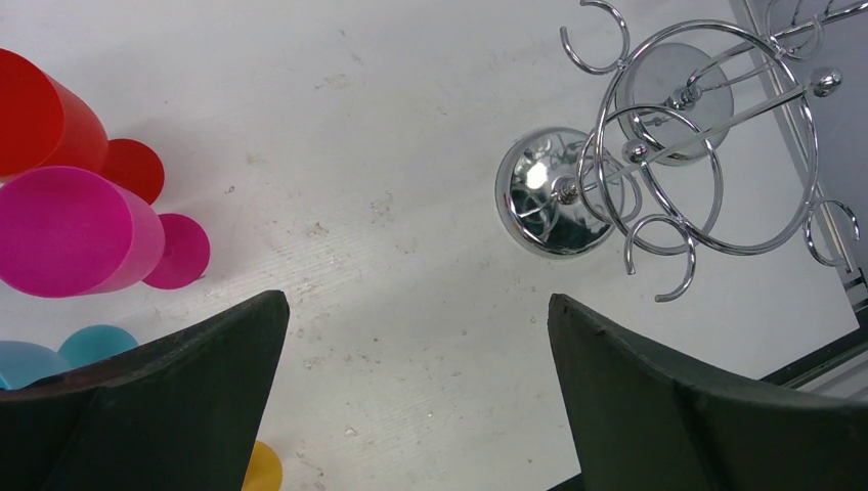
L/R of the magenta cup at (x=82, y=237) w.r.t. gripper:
Left
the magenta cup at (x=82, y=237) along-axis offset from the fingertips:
0.098 metres
